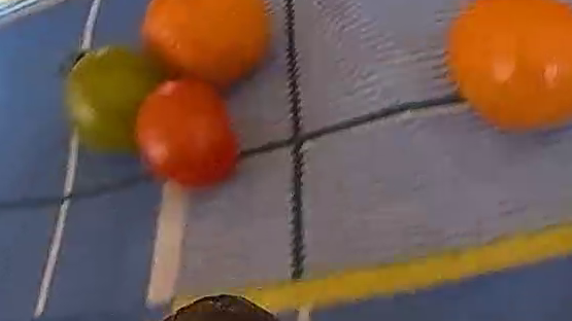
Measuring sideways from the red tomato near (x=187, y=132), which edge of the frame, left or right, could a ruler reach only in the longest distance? right
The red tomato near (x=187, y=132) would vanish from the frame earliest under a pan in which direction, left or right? right
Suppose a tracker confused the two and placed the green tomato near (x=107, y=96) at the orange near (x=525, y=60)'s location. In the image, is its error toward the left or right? right
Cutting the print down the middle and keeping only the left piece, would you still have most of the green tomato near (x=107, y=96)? yes
